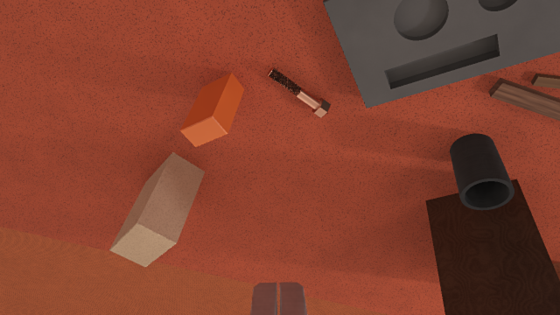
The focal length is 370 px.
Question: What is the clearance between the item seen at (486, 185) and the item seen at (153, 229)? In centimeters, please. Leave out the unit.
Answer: 27

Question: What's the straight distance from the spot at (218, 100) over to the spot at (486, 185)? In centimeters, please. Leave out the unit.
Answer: 26

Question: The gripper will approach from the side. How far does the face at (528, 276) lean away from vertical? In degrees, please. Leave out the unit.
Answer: 0

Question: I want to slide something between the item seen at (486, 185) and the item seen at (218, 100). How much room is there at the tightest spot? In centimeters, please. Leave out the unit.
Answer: 21

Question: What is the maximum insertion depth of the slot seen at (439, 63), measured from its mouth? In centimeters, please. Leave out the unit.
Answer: 1

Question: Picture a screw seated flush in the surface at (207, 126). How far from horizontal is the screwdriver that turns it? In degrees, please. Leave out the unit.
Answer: 90

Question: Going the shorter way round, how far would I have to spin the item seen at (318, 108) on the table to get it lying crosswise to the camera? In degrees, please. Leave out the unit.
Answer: 36

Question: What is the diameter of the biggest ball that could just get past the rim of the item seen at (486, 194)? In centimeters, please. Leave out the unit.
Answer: 4

